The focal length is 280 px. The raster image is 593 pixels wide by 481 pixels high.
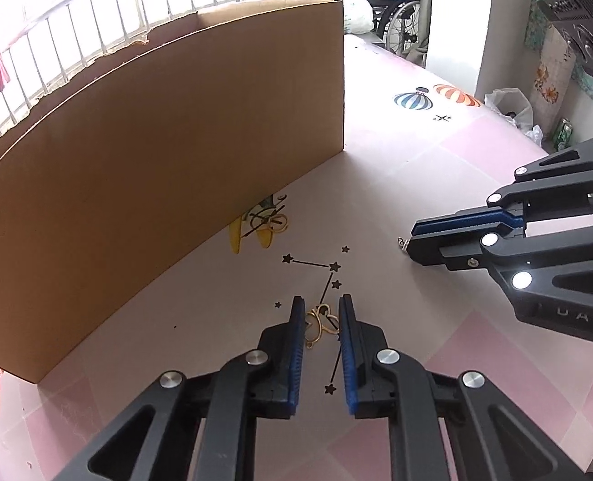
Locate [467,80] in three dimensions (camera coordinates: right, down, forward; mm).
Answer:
(773, -750, 961)

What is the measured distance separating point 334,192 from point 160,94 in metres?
0.12

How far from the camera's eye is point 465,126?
21.5 cm

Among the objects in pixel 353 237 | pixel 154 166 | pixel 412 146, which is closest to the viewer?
pixel 154 166

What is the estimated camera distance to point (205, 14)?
8.33 inches

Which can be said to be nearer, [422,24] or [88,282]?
[88,282]

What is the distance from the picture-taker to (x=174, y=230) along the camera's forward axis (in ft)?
0.47

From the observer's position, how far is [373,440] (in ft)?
0.30

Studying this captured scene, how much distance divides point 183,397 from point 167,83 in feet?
0.36

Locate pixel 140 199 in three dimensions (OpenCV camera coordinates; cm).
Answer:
(-7.4, -1.9, 11.6)

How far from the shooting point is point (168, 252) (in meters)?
0.15

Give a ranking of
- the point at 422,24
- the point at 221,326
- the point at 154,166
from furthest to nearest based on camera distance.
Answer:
the point at 422,24, the point at 221,326, the point at 154,166

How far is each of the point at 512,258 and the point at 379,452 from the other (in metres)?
0.10

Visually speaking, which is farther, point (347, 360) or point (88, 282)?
point (88, 282)

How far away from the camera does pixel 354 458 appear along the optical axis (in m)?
0.09

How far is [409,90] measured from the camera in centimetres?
26.5

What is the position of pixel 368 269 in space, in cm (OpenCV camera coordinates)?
(3.8, 1.5, 14.3)

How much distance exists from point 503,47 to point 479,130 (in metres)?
1.25

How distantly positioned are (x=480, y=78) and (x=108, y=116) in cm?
139.3

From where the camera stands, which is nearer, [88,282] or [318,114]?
[88,282]

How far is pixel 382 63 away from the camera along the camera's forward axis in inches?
12.82

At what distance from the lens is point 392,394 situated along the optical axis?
64 millimetres

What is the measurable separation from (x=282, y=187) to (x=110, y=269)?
0.396ft
